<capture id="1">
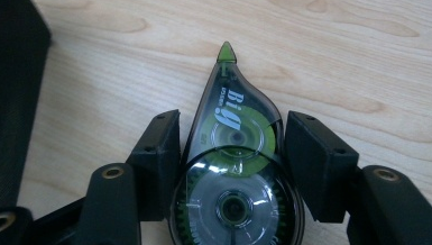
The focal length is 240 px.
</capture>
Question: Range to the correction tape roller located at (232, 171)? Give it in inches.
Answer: 3.2in.

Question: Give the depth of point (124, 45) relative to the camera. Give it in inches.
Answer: 5.3in.

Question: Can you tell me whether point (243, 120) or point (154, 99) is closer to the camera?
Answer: Point (243, 120).

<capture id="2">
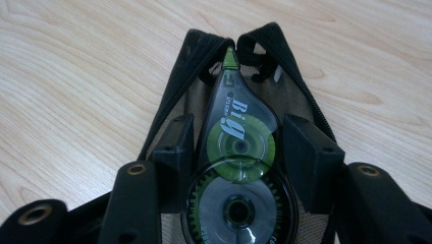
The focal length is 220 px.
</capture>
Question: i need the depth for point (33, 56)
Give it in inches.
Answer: 8.9in.

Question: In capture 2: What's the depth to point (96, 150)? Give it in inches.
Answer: 7.3in.

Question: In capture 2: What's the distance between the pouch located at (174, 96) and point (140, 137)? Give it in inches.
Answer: 3.6in.

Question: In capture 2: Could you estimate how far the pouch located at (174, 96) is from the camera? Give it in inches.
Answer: 4.4in.

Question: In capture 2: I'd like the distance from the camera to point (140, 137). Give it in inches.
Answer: 7.4in.

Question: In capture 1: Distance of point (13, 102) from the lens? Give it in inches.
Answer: 3.9in.

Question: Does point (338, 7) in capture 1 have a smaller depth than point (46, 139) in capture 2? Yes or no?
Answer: Yes.

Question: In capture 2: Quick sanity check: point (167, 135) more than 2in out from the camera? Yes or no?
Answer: Yes.

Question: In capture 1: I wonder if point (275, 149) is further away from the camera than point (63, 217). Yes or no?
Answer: Yes.

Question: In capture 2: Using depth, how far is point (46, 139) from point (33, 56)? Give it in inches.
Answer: 3.9in.

